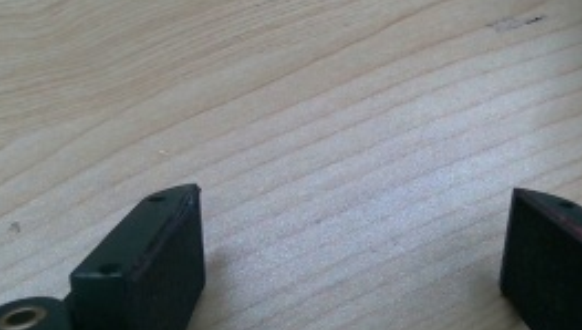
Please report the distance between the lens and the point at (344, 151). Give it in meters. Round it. 0.12
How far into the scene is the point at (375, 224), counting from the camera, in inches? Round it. 4
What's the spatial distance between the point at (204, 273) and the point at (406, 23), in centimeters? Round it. 10
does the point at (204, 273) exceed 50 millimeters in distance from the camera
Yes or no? yes
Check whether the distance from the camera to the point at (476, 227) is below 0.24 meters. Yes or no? yes
